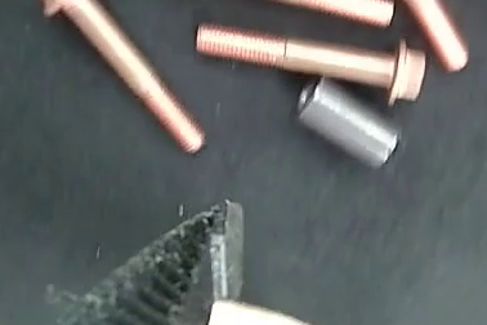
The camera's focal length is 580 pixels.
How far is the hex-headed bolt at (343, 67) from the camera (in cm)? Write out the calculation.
Real span ≈ 7.4 cm
Opposite edges: (206, 54), (423, 75)
Span in the image = √((423 - 206)² + (75 - 54)²) = 218 px
Depth = focal length × real span / span in the image = 580 × 7.4 / 218 = 19.7 cm
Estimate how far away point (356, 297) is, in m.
0.246
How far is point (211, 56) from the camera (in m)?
0.207
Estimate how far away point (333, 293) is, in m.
0.246
